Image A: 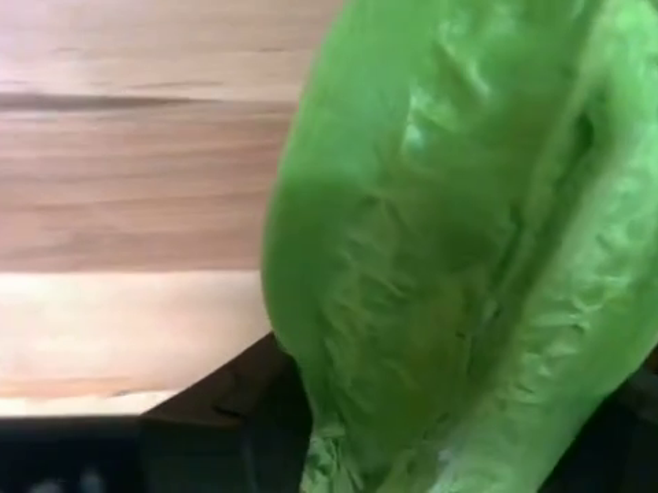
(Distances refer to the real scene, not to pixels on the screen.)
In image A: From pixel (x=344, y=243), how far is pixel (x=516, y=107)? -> about 33 millimeters
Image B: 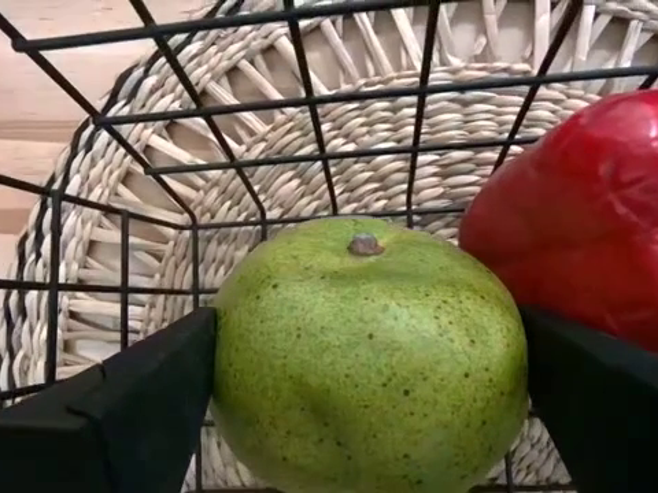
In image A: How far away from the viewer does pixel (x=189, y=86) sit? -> about 86 millimeters
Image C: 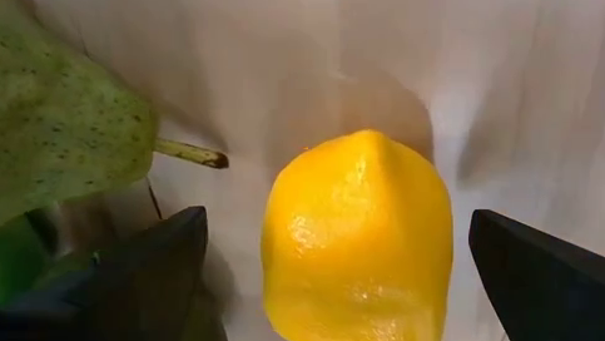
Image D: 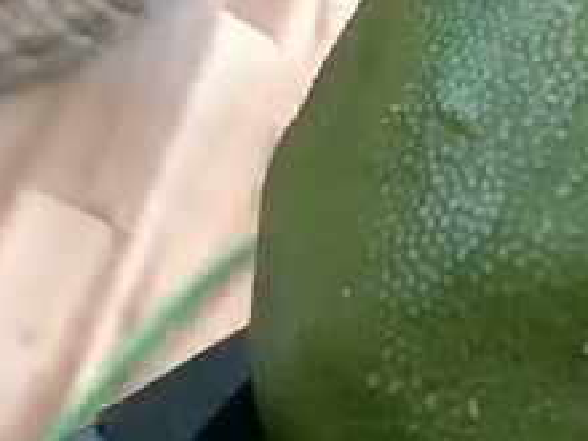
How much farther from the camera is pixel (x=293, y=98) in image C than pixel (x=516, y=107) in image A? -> 56 millimeters
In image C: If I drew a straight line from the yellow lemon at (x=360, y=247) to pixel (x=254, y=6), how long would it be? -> about 66 millimeters
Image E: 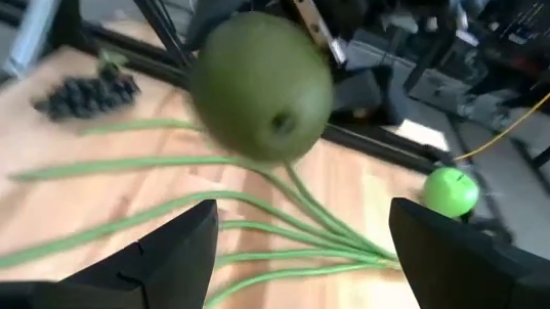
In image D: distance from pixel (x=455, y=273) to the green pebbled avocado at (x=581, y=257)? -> about 10 millimeters
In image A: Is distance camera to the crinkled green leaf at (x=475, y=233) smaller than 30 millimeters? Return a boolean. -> false
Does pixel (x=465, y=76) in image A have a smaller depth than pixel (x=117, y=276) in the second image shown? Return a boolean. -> true
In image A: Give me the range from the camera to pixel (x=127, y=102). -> about 87 millimeters
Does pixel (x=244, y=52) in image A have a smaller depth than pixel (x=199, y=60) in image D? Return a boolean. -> true
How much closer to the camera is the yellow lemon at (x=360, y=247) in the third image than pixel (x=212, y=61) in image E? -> 40 millimeters
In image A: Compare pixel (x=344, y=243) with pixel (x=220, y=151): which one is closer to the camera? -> pixel (x=344, y=243)
